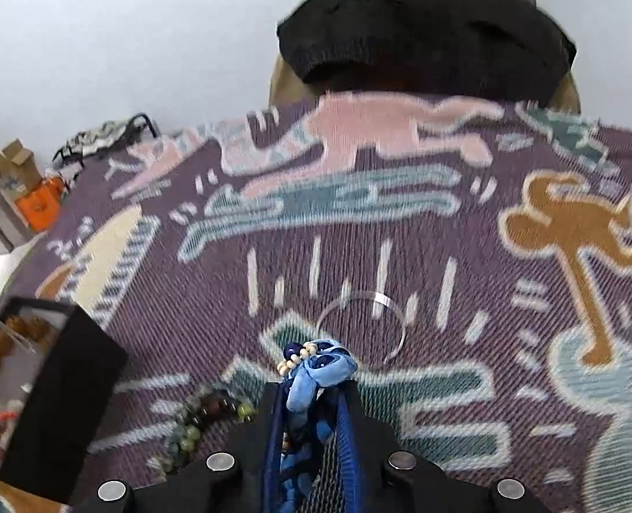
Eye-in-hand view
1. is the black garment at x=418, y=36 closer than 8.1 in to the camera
no
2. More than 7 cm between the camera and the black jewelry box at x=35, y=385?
yes
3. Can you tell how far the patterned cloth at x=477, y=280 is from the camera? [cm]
approximately 20.4 cm
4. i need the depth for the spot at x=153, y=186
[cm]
approximately 37.9 cm
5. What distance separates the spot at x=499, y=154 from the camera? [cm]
approximately 29.8 cm
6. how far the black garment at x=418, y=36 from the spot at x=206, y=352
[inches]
approximately 20.8 in
